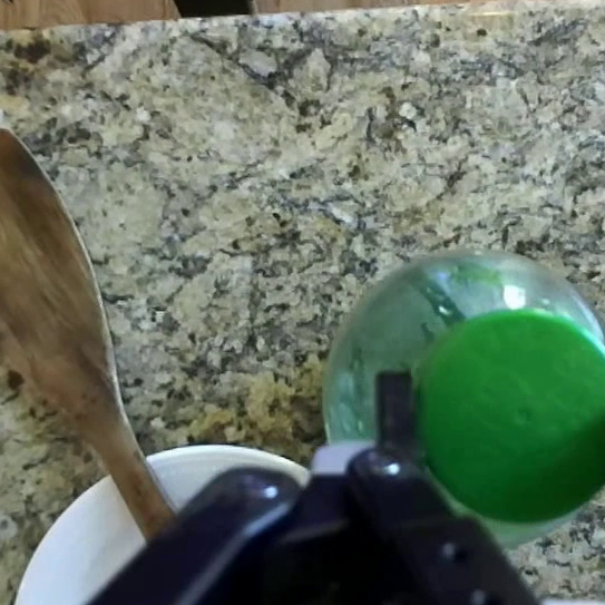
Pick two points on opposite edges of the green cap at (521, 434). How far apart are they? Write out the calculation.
True size: about 4.1 cm
Endpoints: (521, 310), (521, 521)
Size in the image = 521 - 310 = 211 px
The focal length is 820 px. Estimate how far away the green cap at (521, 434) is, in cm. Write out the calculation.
Distance from the camera = focal length * true size / size in the image = 820 * 4.1 / 211 = 15.9 cm
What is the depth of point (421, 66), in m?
0.412
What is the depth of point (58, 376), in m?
0.396
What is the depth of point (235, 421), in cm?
40.4
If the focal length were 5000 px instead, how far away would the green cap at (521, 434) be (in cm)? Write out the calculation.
Distance from the camera = focal length * true size / size in the image = 5000 * 4.1 / 211 = 97.2 cm
